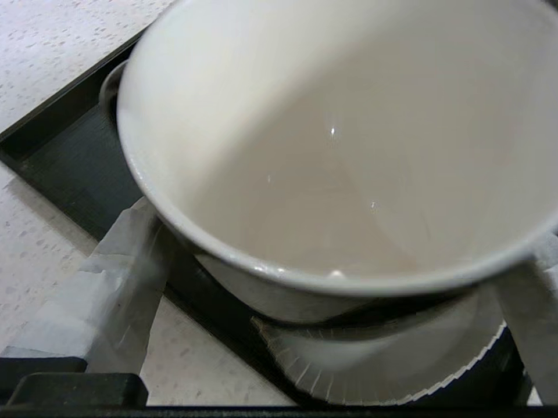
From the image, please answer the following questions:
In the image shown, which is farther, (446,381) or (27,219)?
(27,219)

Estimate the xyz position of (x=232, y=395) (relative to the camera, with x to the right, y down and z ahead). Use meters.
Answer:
(-0.018, 0.073, 0.145)

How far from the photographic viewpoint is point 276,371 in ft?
0.47

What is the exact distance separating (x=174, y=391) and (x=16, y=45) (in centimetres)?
25.8

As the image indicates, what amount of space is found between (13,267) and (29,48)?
0.539 ft

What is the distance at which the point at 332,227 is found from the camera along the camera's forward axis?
15.5cm

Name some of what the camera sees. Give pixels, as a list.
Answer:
- white saucer (379, 366)

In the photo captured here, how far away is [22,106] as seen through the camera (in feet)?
0.76

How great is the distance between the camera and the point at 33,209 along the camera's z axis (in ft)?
0.64

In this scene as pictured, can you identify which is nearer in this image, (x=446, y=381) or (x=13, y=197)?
(x=446, y=381)

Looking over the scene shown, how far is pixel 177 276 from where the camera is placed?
0.16 meters

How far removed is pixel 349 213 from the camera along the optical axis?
0.505ft

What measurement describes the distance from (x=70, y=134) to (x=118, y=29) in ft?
0.32

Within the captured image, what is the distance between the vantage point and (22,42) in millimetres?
262

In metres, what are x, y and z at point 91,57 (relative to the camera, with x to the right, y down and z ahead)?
(-0.124, -0.100, 0.250)

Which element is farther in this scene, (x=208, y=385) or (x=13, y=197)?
(x=13, y=197)

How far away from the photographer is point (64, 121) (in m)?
0.21
